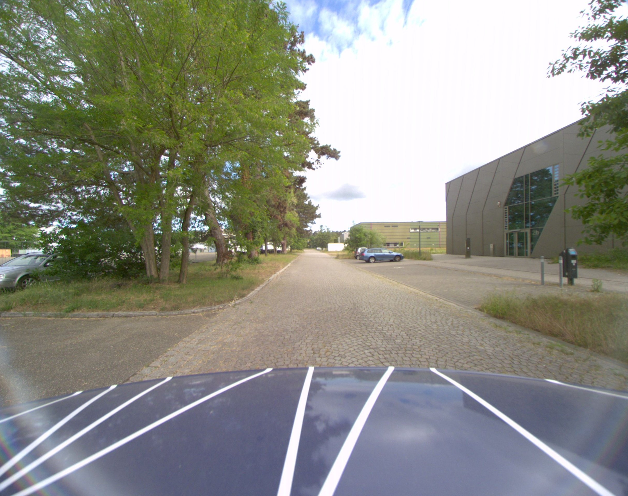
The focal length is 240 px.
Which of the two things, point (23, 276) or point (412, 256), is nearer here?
point (23, 276)

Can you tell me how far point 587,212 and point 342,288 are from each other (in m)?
6.89

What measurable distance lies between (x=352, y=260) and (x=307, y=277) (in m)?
16.7

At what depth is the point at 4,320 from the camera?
555 cm

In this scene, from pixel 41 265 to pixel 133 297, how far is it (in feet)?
19.5

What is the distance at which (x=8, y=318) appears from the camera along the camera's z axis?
564cm

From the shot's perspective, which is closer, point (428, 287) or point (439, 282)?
point (428, 287)

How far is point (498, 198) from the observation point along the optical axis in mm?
24047

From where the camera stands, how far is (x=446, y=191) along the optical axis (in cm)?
3285

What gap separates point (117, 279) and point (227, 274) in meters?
3.96

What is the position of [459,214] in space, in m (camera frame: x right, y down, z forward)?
(18.52, -4.24, 30.23)

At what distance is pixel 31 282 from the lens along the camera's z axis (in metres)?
8.74

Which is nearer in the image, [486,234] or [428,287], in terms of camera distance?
[428,287]

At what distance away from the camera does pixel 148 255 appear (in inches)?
321

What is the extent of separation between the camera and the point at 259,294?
29.3ft

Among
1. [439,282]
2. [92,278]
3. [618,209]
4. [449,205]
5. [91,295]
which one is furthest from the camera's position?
[449,205]

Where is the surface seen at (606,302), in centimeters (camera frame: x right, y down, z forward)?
(760, 140, 620)

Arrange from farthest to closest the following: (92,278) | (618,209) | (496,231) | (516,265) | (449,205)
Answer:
(449,205), (496,231), (516,265), (92,278), (618,209)

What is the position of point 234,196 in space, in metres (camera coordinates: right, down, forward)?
(-2.17, -1.41, 6.48)

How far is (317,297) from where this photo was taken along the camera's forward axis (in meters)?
7.94

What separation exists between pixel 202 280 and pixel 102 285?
3.79m

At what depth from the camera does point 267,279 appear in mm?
11810

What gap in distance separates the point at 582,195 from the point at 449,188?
33043mm
